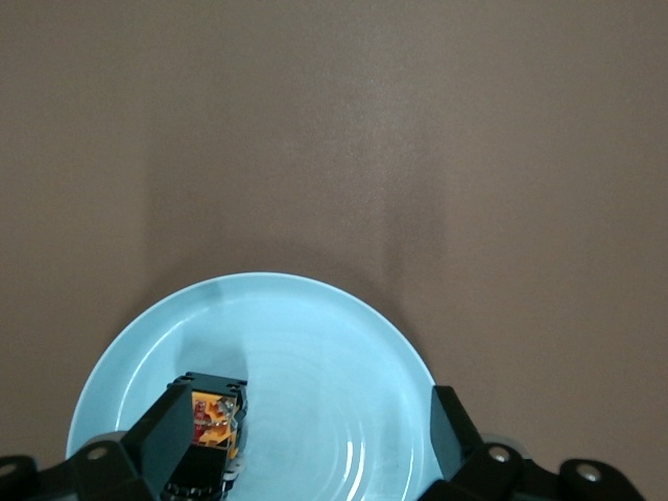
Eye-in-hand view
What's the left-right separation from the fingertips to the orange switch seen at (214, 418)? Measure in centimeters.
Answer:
left 4.6 cm
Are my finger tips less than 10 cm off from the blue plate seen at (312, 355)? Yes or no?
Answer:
yes
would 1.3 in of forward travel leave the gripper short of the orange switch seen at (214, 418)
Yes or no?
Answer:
no
